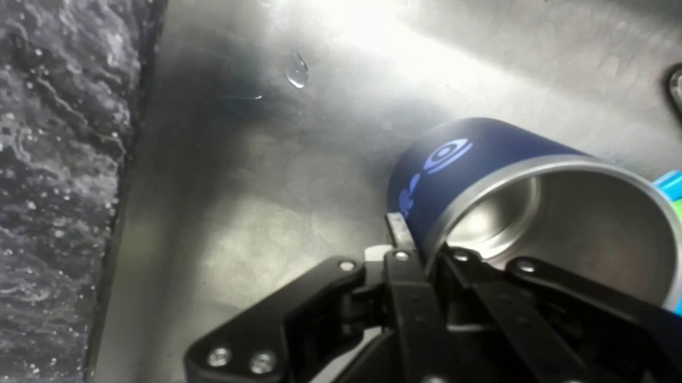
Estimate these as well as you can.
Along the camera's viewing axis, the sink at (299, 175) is 260 millimetres out.
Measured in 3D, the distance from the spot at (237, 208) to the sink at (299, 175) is 47 millimetres.
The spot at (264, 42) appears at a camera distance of 230 millimetres.
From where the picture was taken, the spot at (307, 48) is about 233 millimetres away.
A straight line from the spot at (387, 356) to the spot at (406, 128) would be 188 millimetres long.
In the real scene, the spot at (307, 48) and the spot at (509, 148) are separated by 144 millimetres, point to point.
